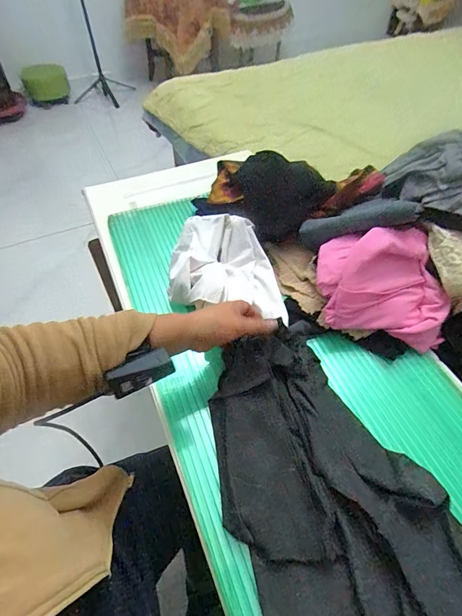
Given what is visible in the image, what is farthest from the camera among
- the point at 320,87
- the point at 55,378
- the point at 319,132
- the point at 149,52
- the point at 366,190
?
the point at 149,52

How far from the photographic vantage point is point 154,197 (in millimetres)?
863

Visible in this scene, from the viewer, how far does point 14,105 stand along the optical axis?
1.73 meters

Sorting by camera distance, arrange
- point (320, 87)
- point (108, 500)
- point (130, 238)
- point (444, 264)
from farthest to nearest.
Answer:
point (320, 87) → point (130, 238) → point (444, 264) → point (108, 500)

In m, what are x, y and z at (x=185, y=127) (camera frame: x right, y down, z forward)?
(-0.151, -0.594, 1.167)

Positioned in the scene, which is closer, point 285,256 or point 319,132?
point 285,256

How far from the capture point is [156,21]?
181.9 cm

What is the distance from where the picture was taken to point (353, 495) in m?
0.41

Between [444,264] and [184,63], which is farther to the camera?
[184,63]

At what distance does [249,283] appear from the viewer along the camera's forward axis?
61.0cm

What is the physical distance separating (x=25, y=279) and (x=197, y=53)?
5.557ft

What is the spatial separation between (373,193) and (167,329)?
17.99 inches

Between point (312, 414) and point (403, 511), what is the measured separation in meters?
0.14

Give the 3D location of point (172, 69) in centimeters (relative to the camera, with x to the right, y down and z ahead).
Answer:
(-37.4, -152.1, 226.6)

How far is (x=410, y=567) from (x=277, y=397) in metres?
0.23

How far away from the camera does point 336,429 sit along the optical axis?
471 millimetres

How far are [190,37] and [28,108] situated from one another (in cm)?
98.4

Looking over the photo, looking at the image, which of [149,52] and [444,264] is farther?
[149,52]

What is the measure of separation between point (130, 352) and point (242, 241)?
0.32m

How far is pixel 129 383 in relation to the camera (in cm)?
38.3

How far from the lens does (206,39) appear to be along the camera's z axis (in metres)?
2.09

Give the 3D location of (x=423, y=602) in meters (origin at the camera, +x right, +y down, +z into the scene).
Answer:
(0.199, 0.305, 0.366)

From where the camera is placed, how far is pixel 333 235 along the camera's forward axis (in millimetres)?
603
